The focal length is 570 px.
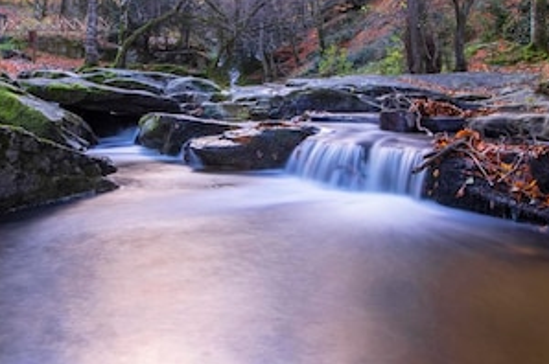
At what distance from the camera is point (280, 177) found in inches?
325

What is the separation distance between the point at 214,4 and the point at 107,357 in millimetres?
20750

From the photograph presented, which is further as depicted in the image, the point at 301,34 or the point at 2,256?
the point at 301,34

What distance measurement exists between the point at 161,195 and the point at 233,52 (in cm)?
1899

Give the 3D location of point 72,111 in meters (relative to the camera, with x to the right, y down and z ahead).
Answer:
(-4.25, -1.50, 11.67)

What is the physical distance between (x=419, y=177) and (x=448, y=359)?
12.0 feet

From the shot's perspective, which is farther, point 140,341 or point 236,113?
point 236,113

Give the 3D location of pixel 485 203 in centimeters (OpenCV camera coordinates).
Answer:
(214, 21, 588)

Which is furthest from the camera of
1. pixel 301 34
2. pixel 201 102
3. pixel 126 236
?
pixel 301 34

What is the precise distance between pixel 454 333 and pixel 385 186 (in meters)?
3.71

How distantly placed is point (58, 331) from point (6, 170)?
3037 millimetres

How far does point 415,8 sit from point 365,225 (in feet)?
32.1

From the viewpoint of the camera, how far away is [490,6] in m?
18.9

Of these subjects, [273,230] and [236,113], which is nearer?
[273,230]

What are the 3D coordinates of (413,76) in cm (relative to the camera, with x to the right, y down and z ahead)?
(340, -262, 1396)

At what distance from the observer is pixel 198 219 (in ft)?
20.0

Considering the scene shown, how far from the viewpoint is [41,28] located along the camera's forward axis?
80.3 feet

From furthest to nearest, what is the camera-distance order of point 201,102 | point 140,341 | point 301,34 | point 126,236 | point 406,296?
point 301,34 > point 201,102 > point 126,236 > point 406,296 > point 140,341

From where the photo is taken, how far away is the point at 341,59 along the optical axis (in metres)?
21.9

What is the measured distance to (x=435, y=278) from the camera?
14.4 ft

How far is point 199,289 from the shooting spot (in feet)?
13.8

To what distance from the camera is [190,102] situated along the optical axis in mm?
13492

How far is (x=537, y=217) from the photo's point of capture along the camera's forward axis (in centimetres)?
550
